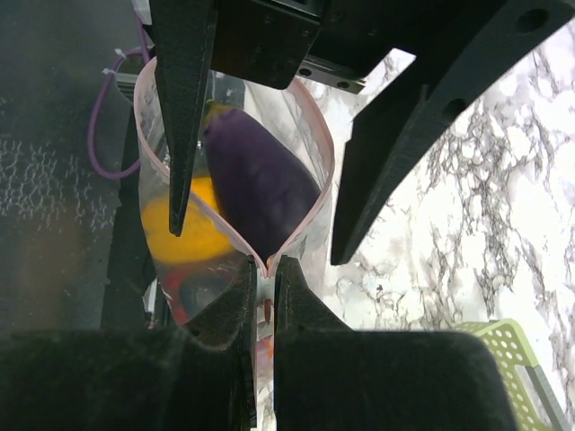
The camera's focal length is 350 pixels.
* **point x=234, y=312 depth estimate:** 3in.
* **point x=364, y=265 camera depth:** 20in.
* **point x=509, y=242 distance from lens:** 21in.
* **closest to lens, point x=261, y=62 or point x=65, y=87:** Point x=261, y=62.
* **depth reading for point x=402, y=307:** 19in.
